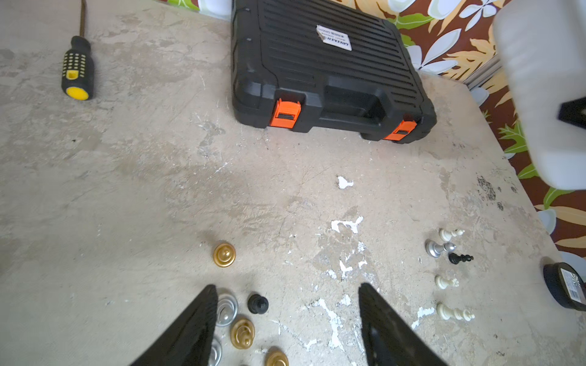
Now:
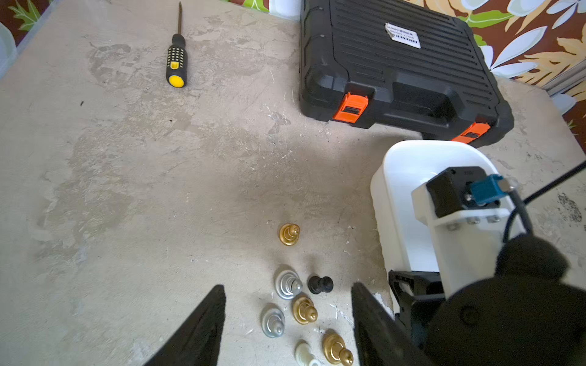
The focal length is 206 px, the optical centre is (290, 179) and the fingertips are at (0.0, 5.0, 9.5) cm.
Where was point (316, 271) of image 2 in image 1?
[257, 288]
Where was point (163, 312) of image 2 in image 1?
out of view
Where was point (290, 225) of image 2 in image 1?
[224, 245]
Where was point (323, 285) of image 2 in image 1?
[257, 306]
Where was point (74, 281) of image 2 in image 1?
out of view
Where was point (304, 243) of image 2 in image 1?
[243, 260]
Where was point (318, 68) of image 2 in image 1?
[244, 75]
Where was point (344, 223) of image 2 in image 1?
[286, 232]
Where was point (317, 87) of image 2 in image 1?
[245, 95]
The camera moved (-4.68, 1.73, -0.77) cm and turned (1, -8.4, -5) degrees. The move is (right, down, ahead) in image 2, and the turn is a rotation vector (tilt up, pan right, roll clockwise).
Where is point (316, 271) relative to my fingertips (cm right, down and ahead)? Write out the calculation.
In image 1: (257, 288)
Lens distortion: small
With the camera's turn undone = (257, 288) rotated by (-1, 8.4, 5) degrees = (278, 289)
Shift in x = 278 - 316 = -38 px
Pixels from centre = 278 - 290 = -12 px
Depth = (focal length × move right - pixels from centre × move ahead) / shift = (206 × (-4.68) - (-12) × (-0.77)) / (-38) = (-964.08 - 9.24) / (-38) = -973.32 / (-38) = 25.6 cm
Right of the camera ≈ 3.2 cm
Down from the camera ≈ 10.7 cm
From the fingertips = (right, down, depth) - fingertips = (3.2, 10.7, 25.6) - (0.0, 5.0, 9.5) = (3.2, 5.7, 16.1) cm
Between the fingers? no
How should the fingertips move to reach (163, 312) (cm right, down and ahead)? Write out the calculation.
In image 1: out of view, so can't triangulate
Depth by eye ≈ 20.6 cm
Right of the camera ≈ -12.8 cm
Down from the camera ≈ 12.5 cm
From the fingertips = (right, down, depth) - fingertips = (-12.8, 12.5, 20.6) - (0.0, 5.0, 9.5) = (-12.8, 7.5, 11.1) cm
Between the fingers? no
